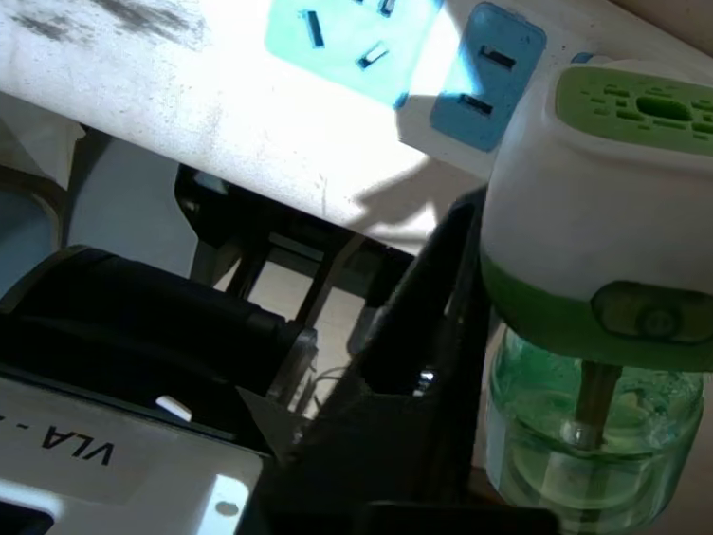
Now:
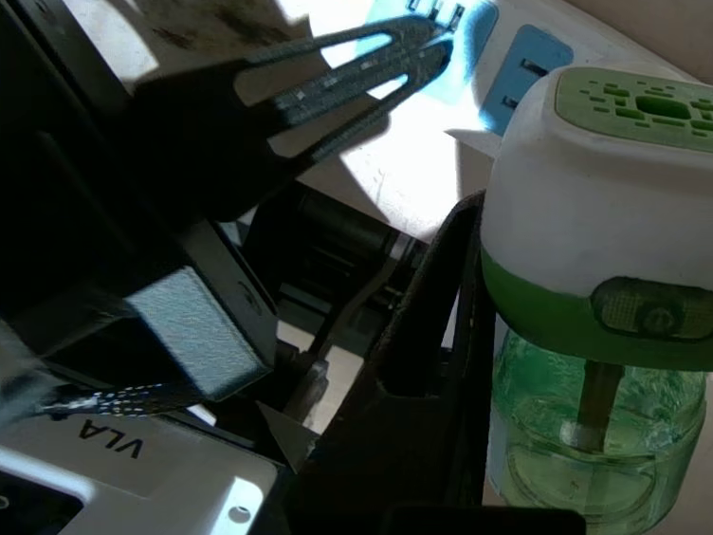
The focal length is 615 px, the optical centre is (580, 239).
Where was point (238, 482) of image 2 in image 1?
[221, 478]
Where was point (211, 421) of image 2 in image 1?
[187, 416]
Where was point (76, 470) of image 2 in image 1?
[40, 486]
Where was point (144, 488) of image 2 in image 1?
[120, 497]
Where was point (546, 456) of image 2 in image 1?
moved
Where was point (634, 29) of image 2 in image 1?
out of view
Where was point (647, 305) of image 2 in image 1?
on the gripper
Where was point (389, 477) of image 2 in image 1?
on the gripper
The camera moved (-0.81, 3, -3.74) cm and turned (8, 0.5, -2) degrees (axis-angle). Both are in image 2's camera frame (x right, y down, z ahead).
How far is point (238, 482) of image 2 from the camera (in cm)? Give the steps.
Match in image 1: (221, 478)
Lens distortion: small
Corrected for the turn = (221, 478) rotated by (-8, -0.5, 2) degrees = (179, 571)
Shift in y = 571 - 482 = 89 px
Pixels from centre = 571 - 239 = 332 px
Depth = (focal length * move down - pixels from centre * move ahead) / shift = (615 * 3 - 332 * (-3.74)) / 89 = (1845 - (-1241.68)) / 89 = 3086.68 / 89 = 34.7 cm
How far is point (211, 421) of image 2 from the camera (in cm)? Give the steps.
Match in image 1: (187, 416)
Lens distortion: small
Corrected for the turn = (187, 416) rotated by (-8, -0.5, 2) degrees = (151, 500)
Shift in y = 500 - 421 = 79 px
Pixels from centre = 500 - 239 = 261 px
Depth = (focal length * move down - pixels from centre * move ahead) / shift = (615 * 3 - 261 * (-3.74)) / 79 = (1845 - (-976.14)) / 79 = 2821.14 / 79 = 35.7 cm
